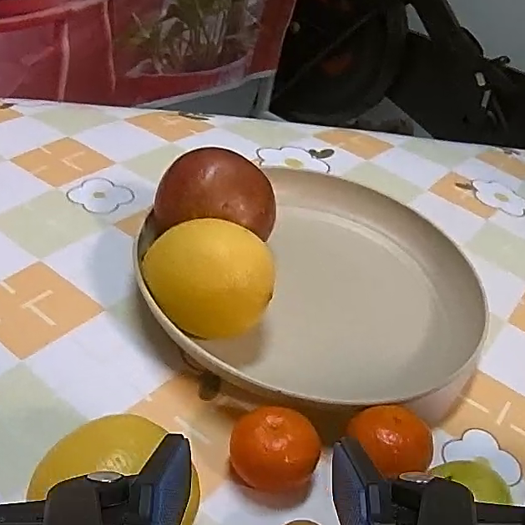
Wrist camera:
**What width must the gripper clear to close on the lemon at (209,271) (centimetres)? Digits only.**
5.9

**Estimate depth: the beige plate. Measure in centimetres. Digits only.**
34.7

**What's the range from the camera to the lemon at (209,271) (centimetres)? Digits only.**
27.9

